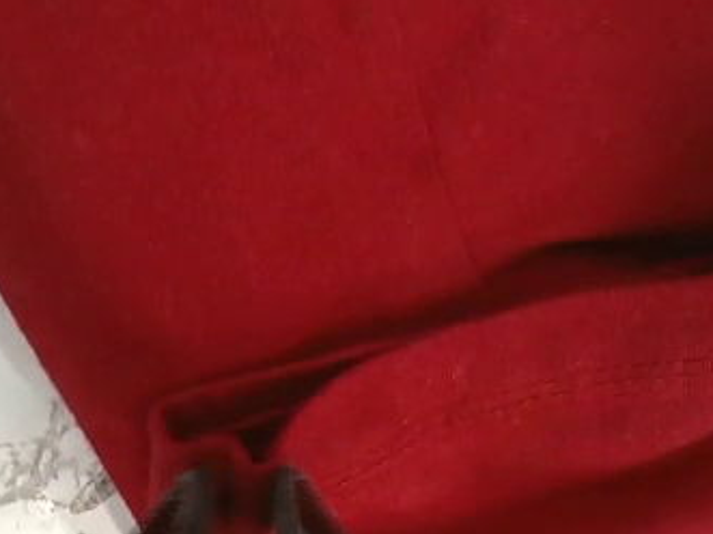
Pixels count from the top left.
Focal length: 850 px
(1) With 7.2 centimetres more along my pointing direction, would I still be short of the red cloth @ [481, 194]? True or false?
Solution: False
(2) How far sideways must you move the gripper to be aligned with the red cloth @ [481, 194] (centimetres)?
Solution: 4.7 to the right
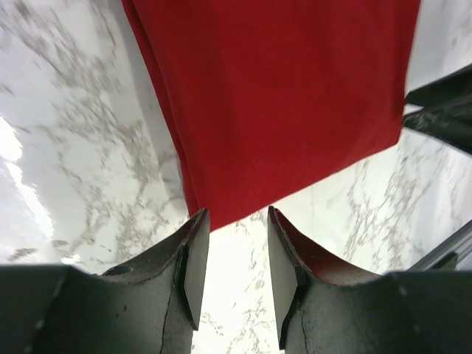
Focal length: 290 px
(3) With 20 centimetres more along my pointing direction, would I still be short of the red cloth @ [279, 92]? True or false?
Solution: False
(4) How far sideways must you move the gripper to be aligned with the red cloth @ [279, 92] (centimetres)?
Solution: 3.1 to the right
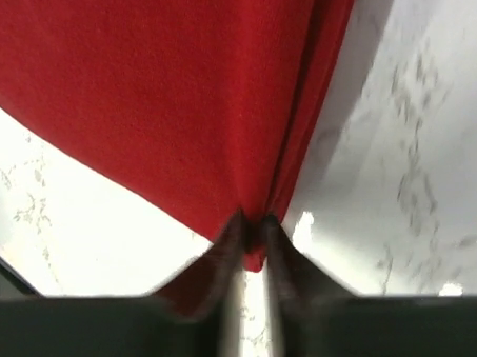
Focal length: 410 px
(5) With 3 centimetres more along my pointing direction, would I still be short of the red cloth @ [163, 44]? True or false?
Solution: True
(6) How far sideways must you move the gripper to be aligned with the red cloth @ [163, 44] (centimetres)?
Solution: 3.3 to the left
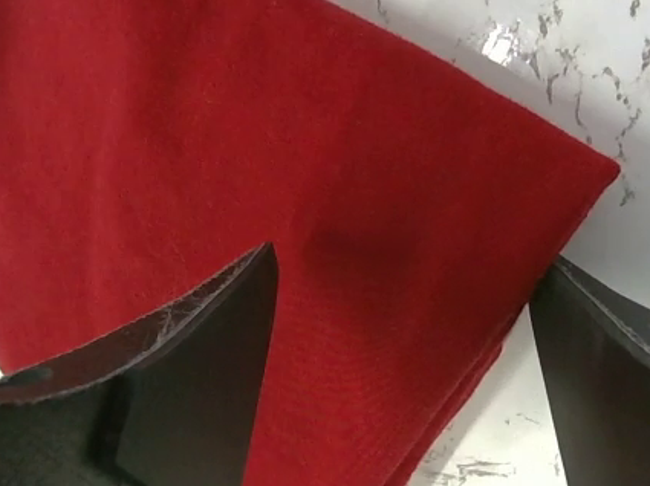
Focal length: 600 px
(7) With 10 centimetres more along my pointing direction, would I still be short of the red cloth @ [147, 110]? True or false?
Solution: False
(8) How far sideways must you move the gripper to be aligned with the red cloth @ [147, 110] (centimetres)?
Solution: 7.3 to the left
